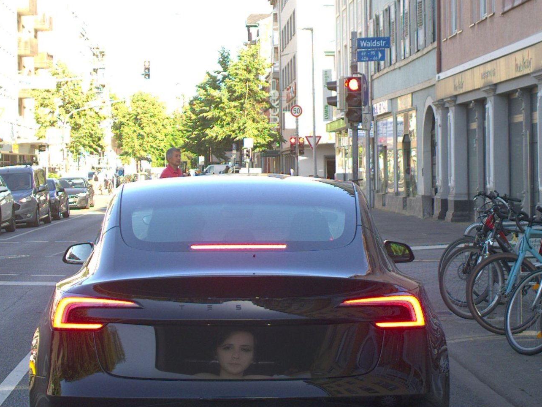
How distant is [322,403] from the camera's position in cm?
567

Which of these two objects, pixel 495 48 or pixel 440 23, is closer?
pixel 495 48

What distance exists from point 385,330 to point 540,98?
993 inches

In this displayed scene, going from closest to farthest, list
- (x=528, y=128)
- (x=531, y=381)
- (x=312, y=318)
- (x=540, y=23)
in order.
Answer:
(x=312, y=318), (x=531, y=381), (x=540, y=23), (x=528, y=128)

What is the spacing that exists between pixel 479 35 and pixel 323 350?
30.8m

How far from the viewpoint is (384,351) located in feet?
18.4

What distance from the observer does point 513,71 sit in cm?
3153

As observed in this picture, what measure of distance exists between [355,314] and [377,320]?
0.09m

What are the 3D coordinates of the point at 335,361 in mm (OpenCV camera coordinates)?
(260, 631, 5820)

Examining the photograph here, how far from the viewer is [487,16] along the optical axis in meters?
35.1

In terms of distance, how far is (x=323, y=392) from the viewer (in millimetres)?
5725

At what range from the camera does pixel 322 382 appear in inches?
222

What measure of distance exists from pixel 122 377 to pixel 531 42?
25000 mm

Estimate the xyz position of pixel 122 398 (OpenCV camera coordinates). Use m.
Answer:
(-0.59, 0.77, 5.74)

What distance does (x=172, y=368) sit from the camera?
224 inches

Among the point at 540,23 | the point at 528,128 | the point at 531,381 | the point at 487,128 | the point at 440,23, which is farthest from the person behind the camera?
the point at 440,23

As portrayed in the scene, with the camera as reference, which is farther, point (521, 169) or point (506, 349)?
point (521, 169)

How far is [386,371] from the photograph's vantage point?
5.76 meters

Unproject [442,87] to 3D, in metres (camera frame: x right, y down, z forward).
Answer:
(4.92, -3.30, 41.66)

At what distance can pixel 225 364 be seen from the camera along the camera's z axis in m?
5.73

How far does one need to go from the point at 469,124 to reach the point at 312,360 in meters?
32.1

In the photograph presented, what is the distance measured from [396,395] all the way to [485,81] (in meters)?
29.6
